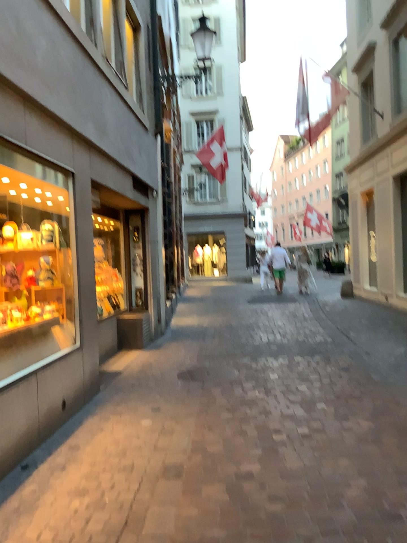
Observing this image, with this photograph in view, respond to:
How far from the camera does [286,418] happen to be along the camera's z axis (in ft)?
12.0

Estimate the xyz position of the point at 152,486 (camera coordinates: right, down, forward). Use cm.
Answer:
(-29, 130, 266)

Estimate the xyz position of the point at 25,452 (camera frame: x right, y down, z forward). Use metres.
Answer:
(-1.21, 1.27, 3.08)

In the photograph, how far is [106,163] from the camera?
16.1ft

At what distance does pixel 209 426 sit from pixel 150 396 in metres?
1.01

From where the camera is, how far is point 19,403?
9.94ft

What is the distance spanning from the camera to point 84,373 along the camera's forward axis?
14.0 feet

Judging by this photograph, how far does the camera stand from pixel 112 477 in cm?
275

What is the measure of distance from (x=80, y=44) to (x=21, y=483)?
3787 millimetres

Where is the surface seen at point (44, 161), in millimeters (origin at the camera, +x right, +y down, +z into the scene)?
(-1332, -879, 3803)

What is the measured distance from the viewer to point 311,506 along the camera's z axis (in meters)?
2.40

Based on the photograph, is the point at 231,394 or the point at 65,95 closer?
the point at 65,95

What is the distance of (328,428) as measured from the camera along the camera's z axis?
3430 millimetres

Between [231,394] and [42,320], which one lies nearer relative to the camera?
[42,320]

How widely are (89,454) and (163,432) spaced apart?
61 cm

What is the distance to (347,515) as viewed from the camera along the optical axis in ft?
7.54

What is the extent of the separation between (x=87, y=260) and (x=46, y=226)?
0.53 metres

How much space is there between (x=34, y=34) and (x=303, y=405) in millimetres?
3735

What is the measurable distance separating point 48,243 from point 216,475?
8.24ft

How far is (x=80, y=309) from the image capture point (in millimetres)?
4324
